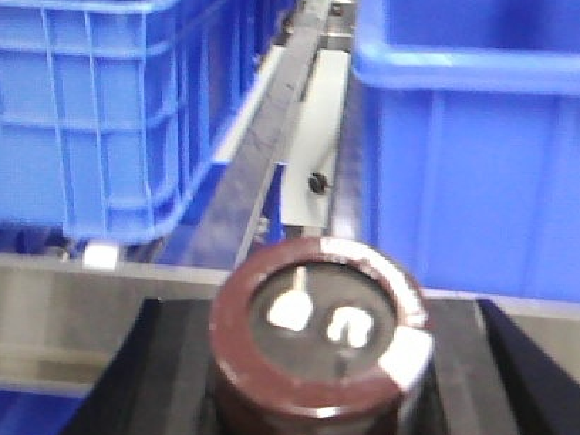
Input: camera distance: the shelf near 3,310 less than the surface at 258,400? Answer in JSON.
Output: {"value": false}
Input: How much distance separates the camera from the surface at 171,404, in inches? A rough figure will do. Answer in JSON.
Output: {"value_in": 3}
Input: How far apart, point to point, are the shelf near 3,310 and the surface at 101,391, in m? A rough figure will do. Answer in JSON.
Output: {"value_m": 0.41}
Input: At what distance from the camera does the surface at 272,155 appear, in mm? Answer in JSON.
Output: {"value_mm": 618}
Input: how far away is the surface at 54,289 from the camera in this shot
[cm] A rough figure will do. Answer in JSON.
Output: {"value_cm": 47}
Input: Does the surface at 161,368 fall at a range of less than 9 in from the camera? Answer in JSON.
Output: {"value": true}
